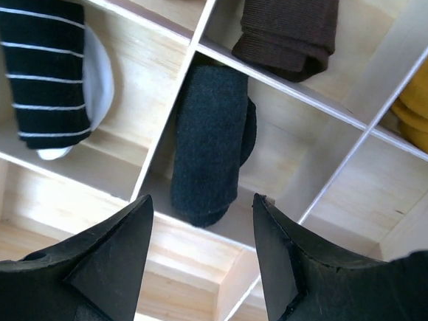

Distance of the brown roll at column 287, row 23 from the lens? approximately 14 cm
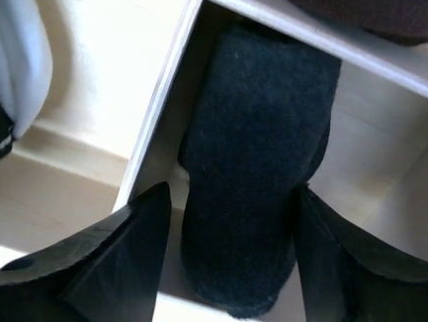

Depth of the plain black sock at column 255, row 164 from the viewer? approximately 12 cm
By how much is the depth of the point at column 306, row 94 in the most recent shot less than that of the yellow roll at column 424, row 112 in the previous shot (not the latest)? 6 cm
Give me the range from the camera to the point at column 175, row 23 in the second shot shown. approximately 13 cm
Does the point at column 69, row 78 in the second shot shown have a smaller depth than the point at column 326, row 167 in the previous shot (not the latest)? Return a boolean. true
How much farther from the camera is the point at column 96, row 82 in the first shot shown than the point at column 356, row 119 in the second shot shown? 4 cm
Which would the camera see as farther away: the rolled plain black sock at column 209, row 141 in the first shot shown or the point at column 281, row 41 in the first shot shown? the rolled plain black sock at column 209, row 141 in the first shot shown
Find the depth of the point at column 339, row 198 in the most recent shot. approximately 17 cm
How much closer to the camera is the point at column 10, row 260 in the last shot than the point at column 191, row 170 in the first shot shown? 3 cm
